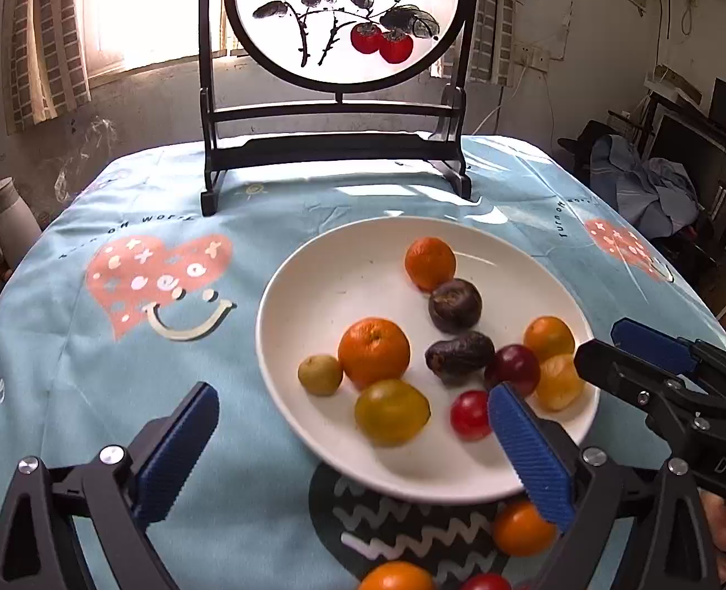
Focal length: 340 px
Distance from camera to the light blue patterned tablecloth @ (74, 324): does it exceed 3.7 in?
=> Yes.
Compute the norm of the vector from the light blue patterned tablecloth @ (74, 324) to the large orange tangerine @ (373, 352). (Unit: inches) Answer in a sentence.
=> The straight-line distance between the light blue patterned tablecloth @ (74, 324) and the large orange tangerine @ (373, 352) is 10.0 in.
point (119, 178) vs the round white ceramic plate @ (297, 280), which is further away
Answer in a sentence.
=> Comparing how far point (119, 178) and the round white ceramic plate @ (297, 280) are from the camera, the farther is point (119, 178).
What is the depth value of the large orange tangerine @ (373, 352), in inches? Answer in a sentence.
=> Measured from the camera, the large orange tangerine @ (373, 352) is 7.9 in away.
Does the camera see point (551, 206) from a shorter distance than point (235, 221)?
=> No.
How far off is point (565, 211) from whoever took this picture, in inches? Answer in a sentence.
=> Relative to the camera, point (565, 211) sits at a depth of 16.9 in.
